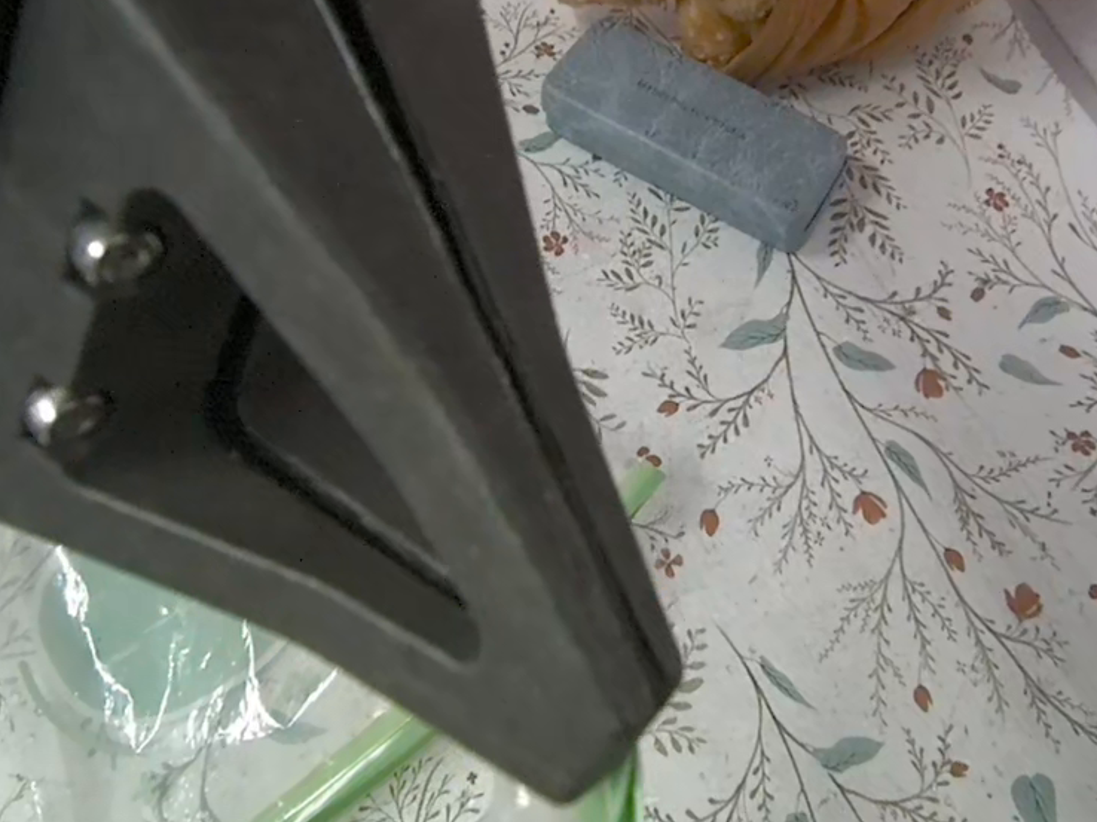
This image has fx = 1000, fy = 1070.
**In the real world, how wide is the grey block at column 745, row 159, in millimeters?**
70 mm

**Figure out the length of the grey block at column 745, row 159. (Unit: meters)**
0.162 m

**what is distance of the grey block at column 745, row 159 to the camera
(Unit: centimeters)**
52.5 cm

